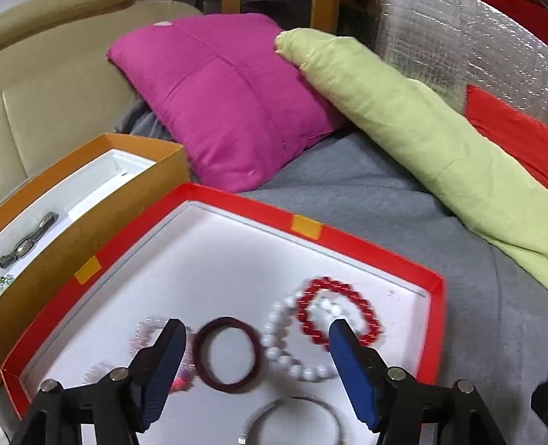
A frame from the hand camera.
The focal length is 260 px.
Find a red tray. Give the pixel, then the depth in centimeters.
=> (434, 305), 16.7 centimetres
